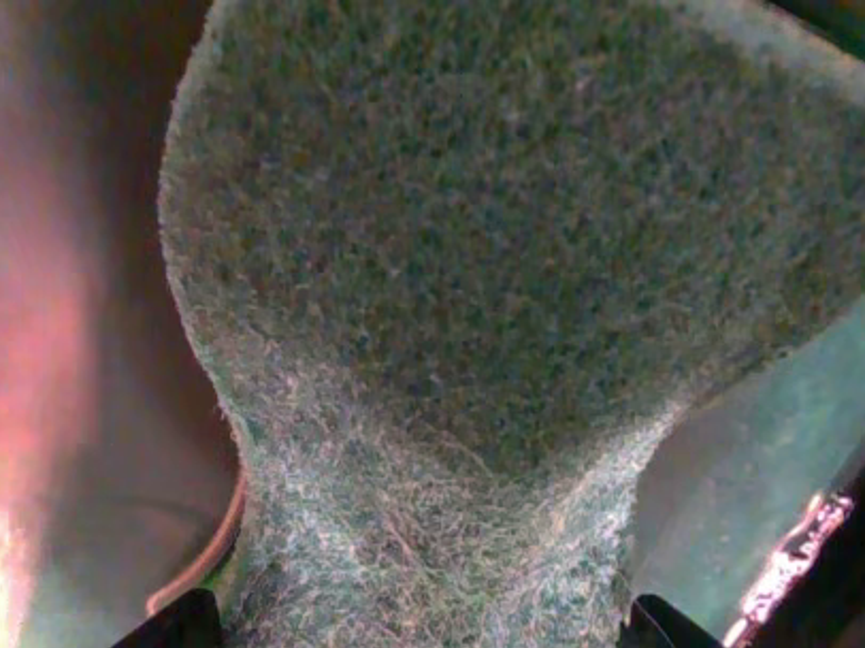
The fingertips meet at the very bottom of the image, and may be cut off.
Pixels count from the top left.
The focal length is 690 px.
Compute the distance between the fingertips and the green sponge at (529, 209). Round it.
6 centimetres
